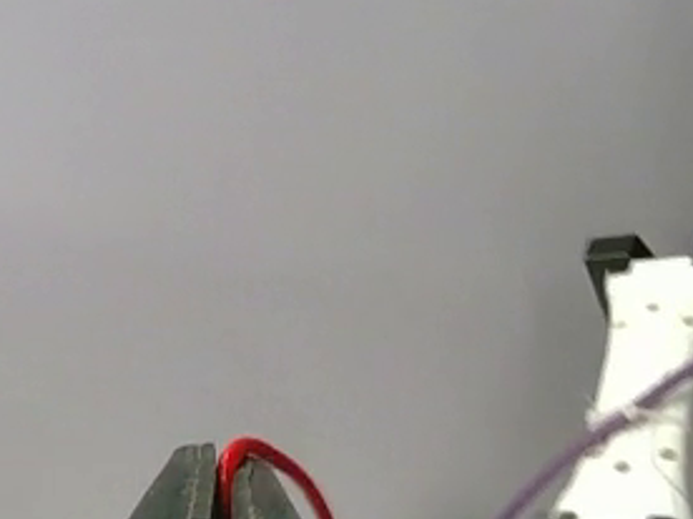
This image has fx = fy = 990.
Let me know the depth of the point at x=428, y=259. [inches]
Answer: Approx. 27.4 in.
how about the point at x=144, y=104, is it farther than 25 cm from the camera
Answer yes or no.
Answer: Yes.
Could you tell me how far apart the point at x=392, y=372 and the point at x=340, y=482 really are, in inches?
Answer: Approx. 4.2 in.
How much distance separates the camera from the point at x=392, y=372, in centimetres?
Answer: Approx. 73.1 cm.
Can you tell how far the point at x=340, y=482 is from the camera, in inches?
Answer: Approx. 30.3 in.
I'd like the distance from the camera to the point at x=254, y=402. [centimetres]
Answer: Approx. 71.6 cm.
